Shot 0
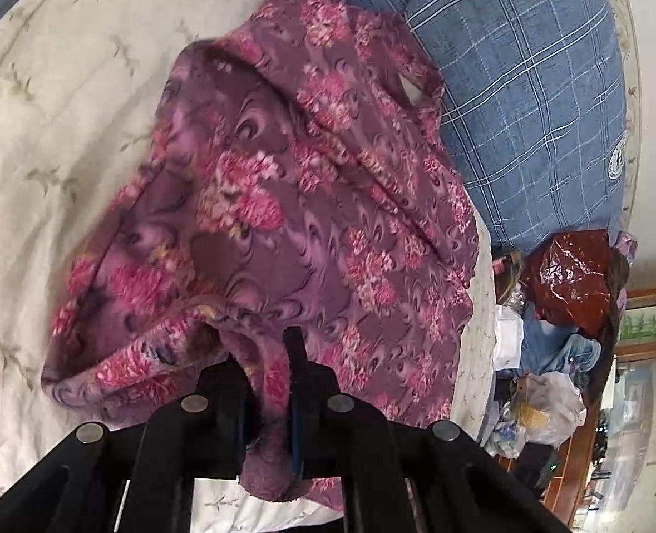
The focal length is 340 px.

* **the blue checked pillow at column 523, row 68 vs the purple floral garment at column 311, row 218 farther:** the blue checked pillow
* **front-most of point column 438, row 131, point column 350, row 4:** point column 350, row 4
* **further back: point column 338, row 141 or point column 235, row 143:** point column 338, row 141
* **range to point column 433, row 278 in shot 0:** 15.1 inches
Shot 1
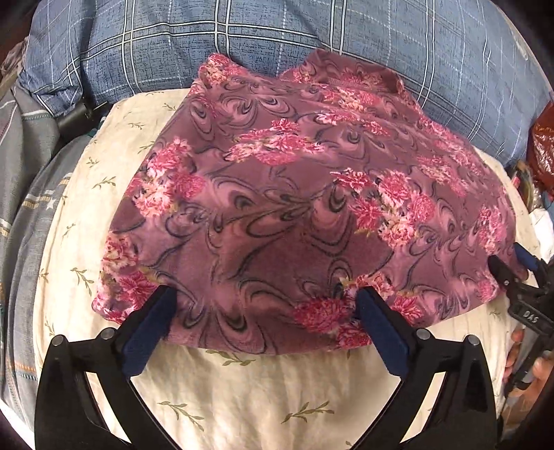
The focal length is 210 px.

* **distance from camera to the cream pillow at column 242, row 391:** 3.3 inches
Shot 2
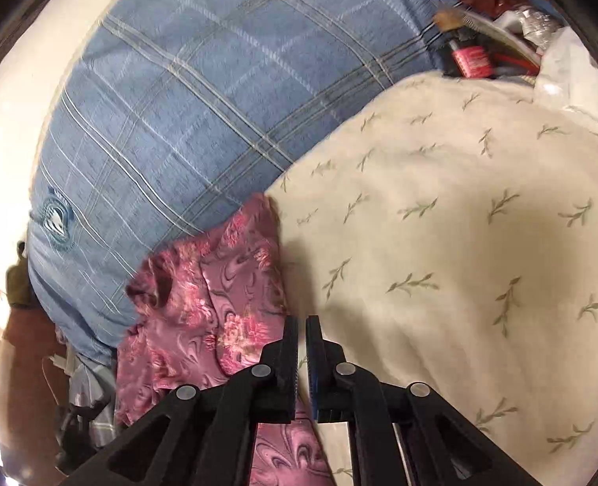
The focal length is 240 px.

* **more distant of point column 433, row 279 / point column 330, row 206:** point column 330, row 206
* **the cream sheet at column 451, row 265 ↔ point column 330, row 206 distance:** 3.9 inches
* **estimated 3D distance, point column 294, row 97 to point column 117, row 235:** 13.6 inches
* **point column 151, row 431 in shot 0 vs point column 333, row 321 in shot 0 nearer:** point column 151, row 431 in shot 0
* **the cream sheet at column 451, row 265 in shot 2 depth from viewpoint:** 4.1 inches
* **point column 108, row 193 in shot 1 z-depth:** 5.6 inches
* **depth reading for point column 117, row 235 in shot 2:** 12.8 inches
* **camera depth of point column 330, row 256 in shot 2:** 6.3 inches
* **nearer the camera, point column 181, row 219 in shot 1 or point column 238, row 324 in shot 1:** point column 238, row 324 in shot 1
